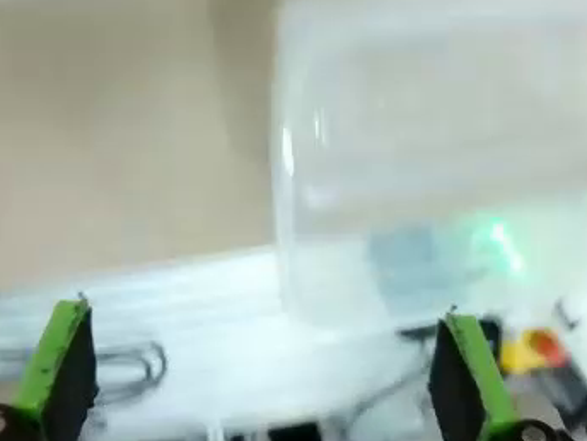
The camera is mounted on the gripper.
Give the depth of pixel (226, 301) relative to the camera. Answer in mm.
696
Which is further off, pixel (205, 298) or pixel (567, 108)?
pixel (205, 298)
At what distance from the camera does pixel (43, 205) appear in mm?
389
depth of pixel (464, 130)
Answer in mm.
428
distance from camera to pixel (53, 400) in mm?
105
What's the as-the-crow-flies distance from pixel (205, 298) to pixel (464, 130) in mm?
369
How far away does pixel (128, 70) sit from the point where this was shot in mm?
343
